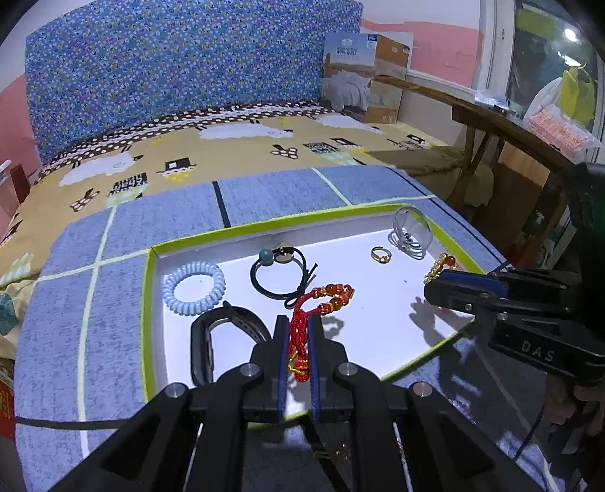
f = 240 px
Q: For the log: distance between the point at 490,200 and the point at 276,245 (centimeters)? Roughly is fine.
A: 124
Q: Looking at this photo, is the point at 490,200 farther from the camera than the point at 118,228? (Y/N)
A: Y
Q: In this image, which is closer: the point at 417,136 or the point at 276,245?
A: point at 276,245
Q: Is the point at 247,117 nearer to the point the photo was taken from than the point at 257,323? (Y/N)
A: N
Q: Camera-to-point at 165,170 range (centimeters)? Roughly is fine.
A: 53
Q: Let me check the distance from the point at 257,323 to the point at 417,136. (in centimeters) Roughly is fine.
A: 124
